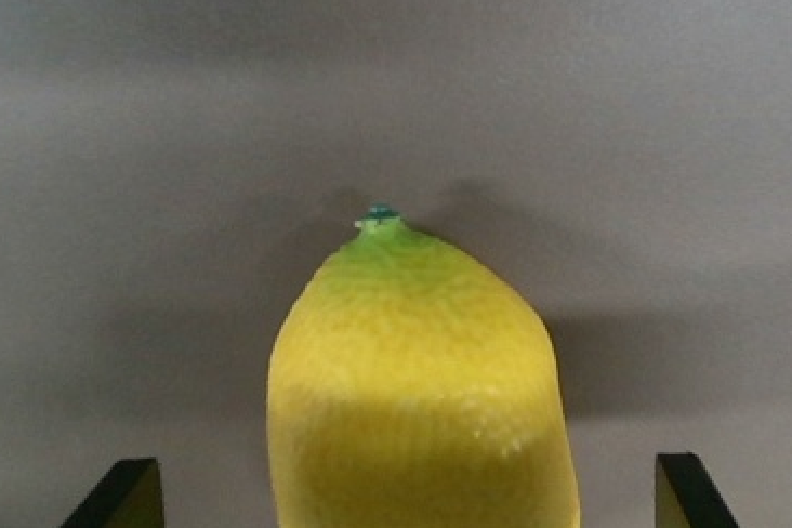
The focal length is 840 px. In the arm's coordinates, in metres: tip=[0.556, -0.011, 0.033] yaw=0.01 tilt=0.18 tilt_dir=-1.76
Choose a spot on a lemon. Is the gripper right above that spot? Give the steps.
Lemon: at (420, 453)
Going straight down, the gripper lands at: (411, 468)
Error right in the picture: about 0.004 m
Error up in the picture: about 0.018 m
Picture right, in the arm's axes = (cos(yaw), sin(yaw)) = (cos(0.01), sin(0.01)) = (1.000, 0.010)
Picture up, in the arm's axes = (-sin(yaw), cos(yaw)) = (-0.010, 1.000)
Move = error right * picture right + error up * picture up = 0.004 * (1.000, 0.010) + 0.018 * (-0.010, 1.000) = (0.004, 0.018) m
New position = tip + move = (0.556, -0.011) + (0.004, 0.018) = (0.560, 0.007) m
Length of the move = sqrt(0.004^2 + 0.018^2) = 0.018 m
Lined up (within 0.02 m)? 0.018 < 0.02, so yes
